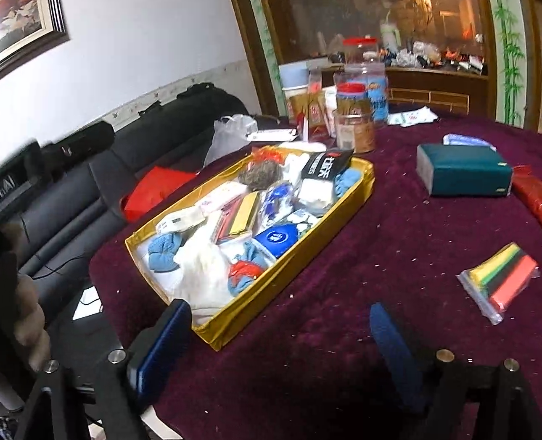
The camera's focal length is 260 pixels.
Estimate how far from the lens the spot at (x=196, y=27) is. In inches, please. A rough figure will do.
53in.
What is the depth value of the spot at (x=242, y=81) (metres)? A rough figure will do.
1.76m.
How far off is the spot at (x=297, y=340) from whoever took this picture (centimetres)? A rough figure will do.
21cm.
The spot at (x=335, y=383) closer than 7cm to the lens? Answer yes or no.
No.
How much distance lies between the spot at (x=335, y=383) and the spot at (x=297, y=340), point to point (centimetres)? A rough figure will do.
5cm.
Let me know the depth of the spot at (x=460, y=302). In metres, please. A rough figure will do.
0.19m.
